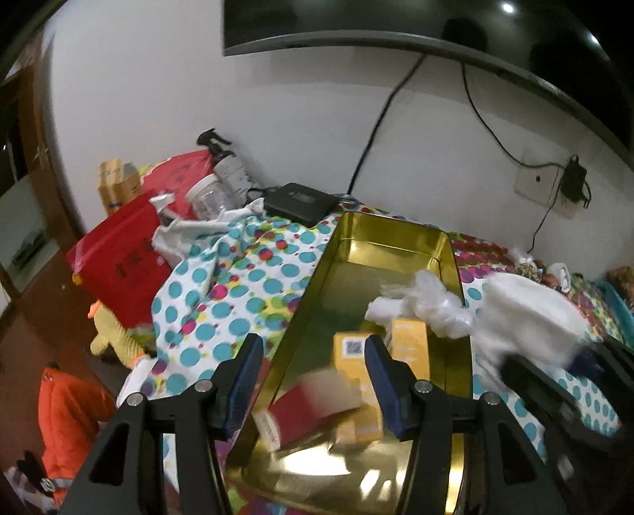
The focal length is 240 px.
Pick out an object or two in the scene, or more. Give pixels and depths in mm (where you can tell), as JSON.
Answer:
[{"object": "crumpled clear plastic bag", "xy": [428, 301]}, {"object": "blurred red box", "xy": [313, 408]}, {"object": "gold metal tin", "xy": [396, 238], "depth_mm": 333}]

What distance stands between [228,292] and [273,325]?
0.258 feet

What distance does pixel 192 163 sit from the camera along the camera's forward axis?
17.01 inches

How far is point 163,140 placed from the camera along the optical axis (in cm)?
49.5

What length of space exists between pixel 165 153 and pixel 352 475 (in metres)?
0.76

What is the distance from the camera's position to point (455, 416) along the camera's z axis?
0.06 m

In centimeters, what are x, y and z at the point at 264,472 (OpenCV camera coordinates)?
(-3.7, 15.6, 14.0)

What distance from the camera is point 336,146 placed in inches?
15.49

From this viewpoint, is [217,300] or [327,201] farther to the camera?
[327,201]

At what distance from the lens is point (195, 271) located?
12.01 inches

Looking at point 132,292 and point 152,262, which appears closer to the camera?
point 132,292

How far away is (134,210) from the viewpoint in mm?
289

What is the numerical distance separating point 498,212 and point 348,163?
0.30 m

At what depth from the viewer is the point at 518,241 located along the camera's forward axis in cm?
35.2

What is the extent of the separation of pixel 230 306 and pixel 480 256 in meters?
0.40

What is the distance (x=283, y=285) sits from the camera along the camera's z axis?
296 mm

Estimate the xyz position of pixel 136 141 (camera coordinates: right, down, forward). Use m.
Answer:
(-0.545, -0.410, 0.523)

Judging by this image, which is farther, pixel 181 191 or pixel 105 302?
pixel 181 191
